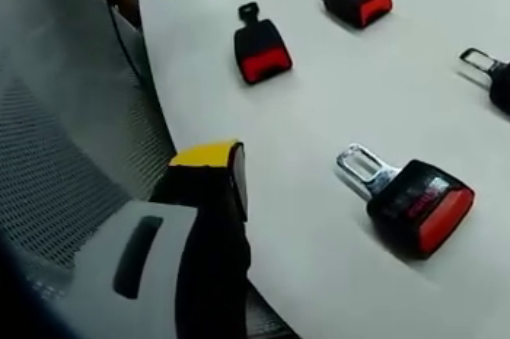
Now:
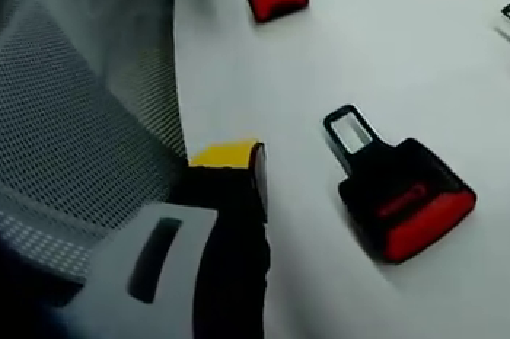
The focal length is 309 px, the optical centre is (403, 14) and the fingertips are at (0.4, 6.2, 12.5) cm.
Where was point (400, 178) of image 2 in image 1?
[414, 188]
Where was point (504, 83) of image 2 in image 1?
[471, 112]
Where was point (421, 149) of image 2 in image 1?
[424, 165]
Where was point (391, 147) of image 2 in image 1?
[399, 169]
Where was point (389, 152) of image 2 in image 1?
[400, 172]
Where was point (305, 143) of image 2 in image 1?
[322, 184]
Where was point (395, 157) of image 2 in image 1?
[406, 174]
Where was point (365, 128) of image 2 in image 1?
[372, 161]
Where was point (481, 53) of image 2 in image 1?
[446, 91]
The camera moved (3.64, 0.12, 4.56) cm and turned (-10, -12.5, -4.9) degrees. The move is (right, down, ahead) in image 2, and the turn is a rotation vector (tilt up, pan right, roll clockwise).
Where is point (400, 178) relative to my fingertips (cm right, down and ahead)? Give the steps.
Same point in image 1: (414, 188)
Lens distortion: large, but it has little effect on this depth
Corrected for the turn = (414, 188) rotated by (10, 12.5, 4.9) degrees = (467, 129)
Shift in x = 467 - 400 = 67 px
Pixels from centre = 467 - 403 = 64 px
Depth = (focal length * move right - pixels from centre * move ahead) / shift = (309 * 3.64 - 64 * 4.56) / 67 = (1124.76 - 291.84) / 67 = 832.92 / 67 = 12.4 cm
Right of the camera ~ -0.1 cm
Down from the camera ~ 7.4 cm
From the fingertips = (right, down, depth) - fingertips = (-0.1, 7.4, 12.4) - (0.4, 6.2, 12.5) = (-0.5, 1.2, -0.1) cm
Is that point where the fingertips would close? maybe
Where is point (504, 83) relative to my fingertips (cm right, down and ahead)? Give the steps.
Same point in image 1: (471, 112)
Lens distortion: too large to triangulate
Depth by eye ~ 18.2 cm
Right of the camera ~ 6.3 cm
Down from the camera ~ 4.3 cm
From the fingertips = (right, down, depth) - fingertips = (6.3, 4.3, 18.2) - (0.4, 6.2, 12.5) = (5.9, -1.9, 5.7) cm
Is that point where the fingertips would close? no
